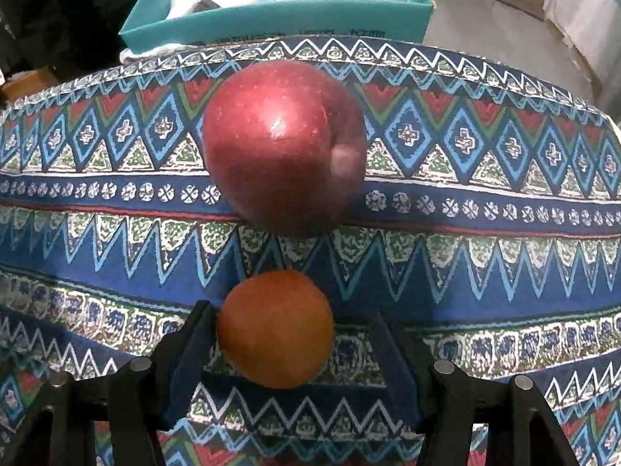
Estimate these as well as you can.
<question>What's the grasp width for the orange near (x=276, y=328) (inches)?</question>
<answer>1.7 in</answer>
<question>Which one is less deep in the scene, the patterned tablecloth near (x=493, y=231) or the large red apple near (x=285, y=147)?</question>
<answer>the large red apple</answer>
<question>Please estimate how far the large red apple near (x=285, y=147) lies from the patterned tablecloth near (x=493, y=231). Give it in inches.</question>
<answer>4.9 in</answer>
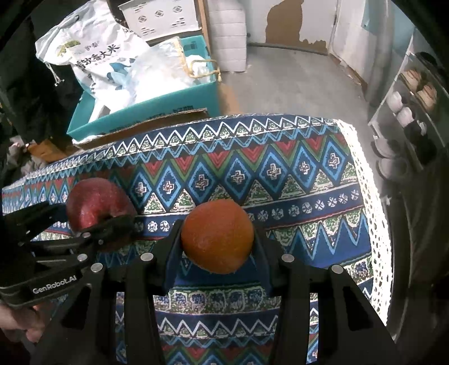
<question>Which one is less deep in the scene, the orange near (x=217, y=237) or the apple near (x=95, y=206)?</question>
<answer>the orange</answer>
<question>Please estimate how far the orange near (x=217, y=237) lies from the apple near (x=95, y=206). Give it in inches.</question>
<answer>4.2 in</answer>
